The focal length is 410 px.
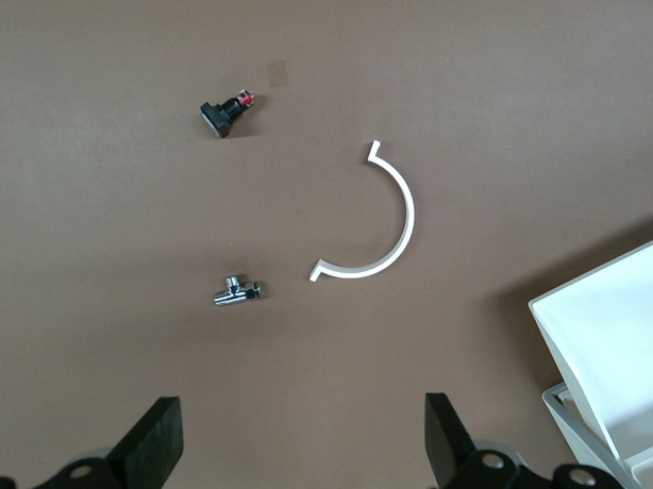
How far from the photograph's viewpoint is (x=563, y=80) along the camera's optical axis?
19.57 inches

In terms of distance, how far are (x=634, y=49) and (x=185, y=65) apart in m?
0.546

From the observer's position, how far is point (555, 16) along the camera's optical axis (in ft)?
1.596

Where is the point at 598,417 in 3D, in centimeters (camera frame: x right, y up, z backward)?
(28.6, -18.2, -42.4)

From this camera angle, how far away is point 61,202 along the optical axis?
0.552 meters

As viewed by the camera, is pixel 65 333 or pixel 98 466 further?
pixel 65 333

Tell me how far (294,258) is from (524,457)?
0.439m

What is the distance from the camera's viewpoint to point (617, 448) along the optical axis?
1.469ft

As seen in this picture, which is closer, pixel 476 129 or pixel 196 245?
pixel 476 129

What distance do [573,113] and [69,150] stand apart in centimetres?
64.4

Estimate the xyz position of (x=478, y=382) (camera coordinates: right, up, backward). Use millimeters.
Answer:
(211, -192, -567)

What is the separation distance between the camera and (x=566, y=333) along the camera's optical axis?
18.29 inches

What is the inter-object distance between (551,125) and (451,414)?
48.9cm

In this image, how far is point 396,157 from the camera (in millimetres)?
522

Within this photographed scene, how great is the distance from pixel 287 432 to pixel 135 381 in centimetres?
23.1

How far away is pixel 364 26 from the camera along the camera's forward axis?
498 mm

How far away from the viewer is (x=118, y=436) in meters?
0.606

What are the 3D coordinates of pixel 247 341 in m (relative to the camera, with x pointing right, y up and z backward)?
(-0.110, -0.135, -0.572)

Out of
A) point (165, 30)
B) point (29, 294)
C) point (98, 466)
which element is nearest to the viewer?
point (98, 466)

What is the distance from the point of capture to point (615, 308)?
17.99 inches

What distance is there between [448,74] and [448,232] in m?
0.195

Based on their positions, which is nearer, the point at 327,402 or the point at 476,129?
the point at 476,129

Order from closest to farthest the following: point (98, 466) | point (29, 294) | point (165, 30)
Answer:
point (98, 466) < point (165, 30) < point (29, 294)
